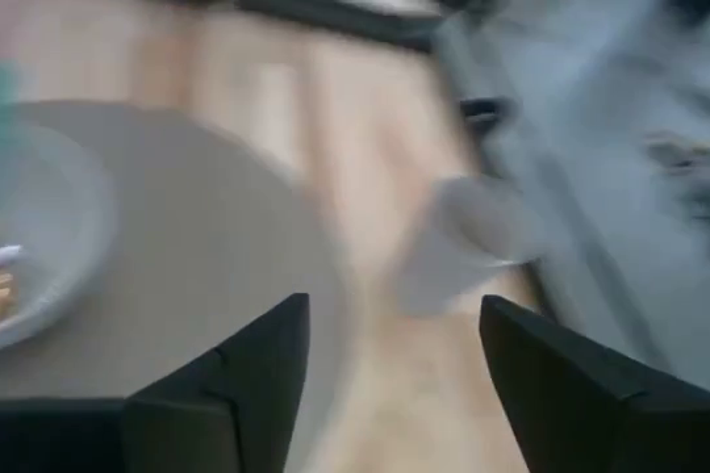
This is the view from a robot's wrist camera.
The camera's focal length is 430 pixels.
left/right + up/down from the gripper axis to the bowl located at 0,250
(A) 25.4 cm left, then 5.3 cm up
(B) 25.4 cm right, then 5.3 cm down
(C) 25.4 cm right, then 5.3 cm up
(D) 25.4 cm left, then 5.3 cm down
D

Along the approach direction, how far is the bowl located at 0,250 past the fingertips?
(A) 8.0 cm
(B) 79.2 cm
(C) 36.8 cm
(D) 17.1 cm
D

